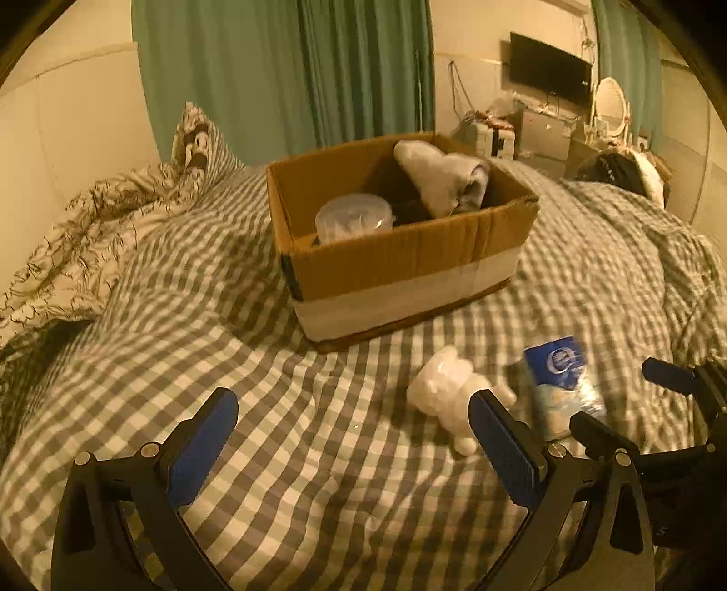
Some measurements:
Estimate the camera's range to the spot at (328, 441). (in cm)
Answer:
17.4
I'd like the distance from the camera to the spot at (361, 310). (in cm)
Answer:
20.9
the depth at the spot at (281, 310), in cm?
Answer:
25.5
In this image, is the spot at (362, 152) over 60 cm away from the camera?
Answer:
No
How far does the spot at (251, 526) lie from the point of view of this shot, in cm?
Answer:
10.5
Compute the depth of the spot at (250, 158) in camera coordinates. (in cm)
Answer:
108.5
Check whether the distance from the camera to the spot at (306, 94) exceeds 400 cm.
Answer:
No
